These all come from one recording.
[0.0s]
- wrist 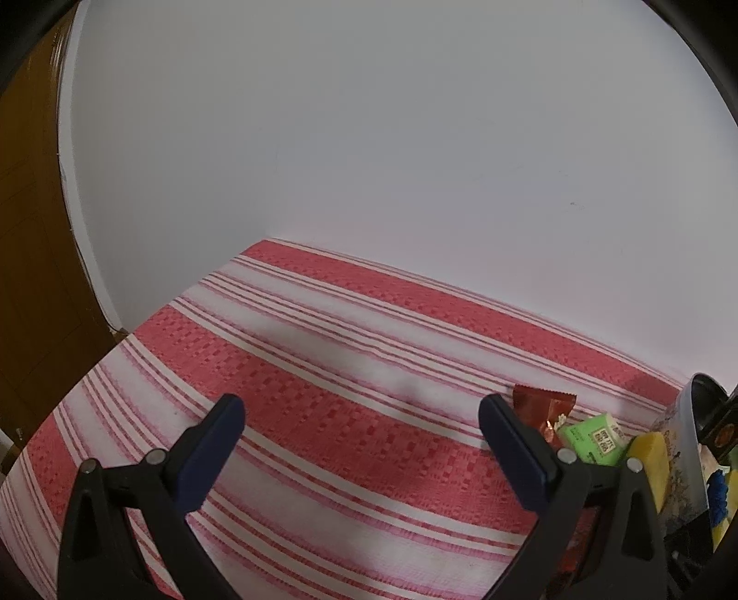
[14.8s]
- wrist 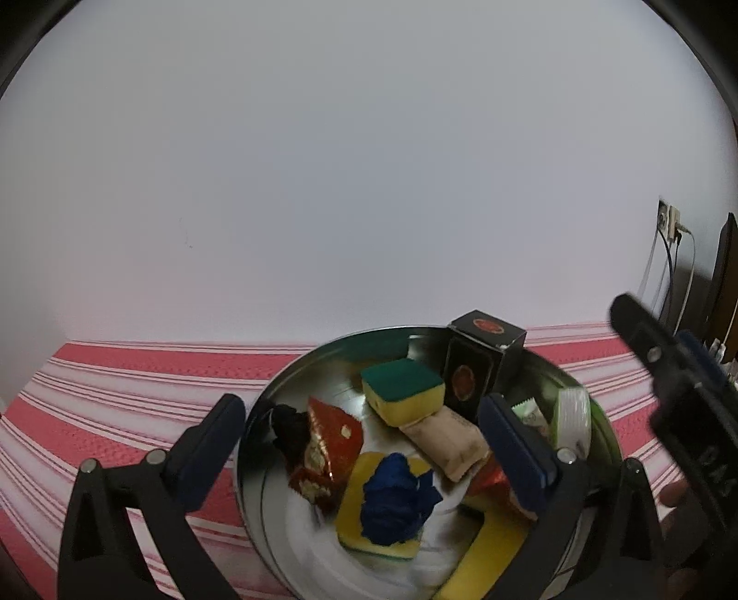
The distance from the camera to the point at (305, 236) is 12.5 in.
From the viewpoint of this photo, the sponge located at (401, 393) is 8.8 in away.
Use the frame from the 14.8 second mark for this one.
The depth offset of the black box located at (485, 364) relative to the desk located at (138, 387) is -2.4 in.
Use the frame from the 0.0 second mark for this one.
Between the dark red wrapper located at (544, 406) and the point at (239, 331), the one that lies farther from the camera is the point at (239, 331).
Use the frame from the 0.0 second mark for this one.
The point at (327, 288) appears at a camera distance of 11.4 in.
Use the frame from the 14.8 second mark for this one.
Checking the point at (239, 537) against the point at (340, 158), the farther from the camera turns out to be the point at (340, 158).
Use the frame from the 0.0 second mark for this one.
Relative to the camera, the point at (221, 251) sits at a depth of 17.2 in.
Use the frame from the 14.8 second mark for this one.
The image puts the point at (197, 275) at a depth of 12.6 in.
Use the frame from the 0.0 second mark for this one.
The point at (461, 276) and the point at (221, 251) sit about 15.2 in from each other.
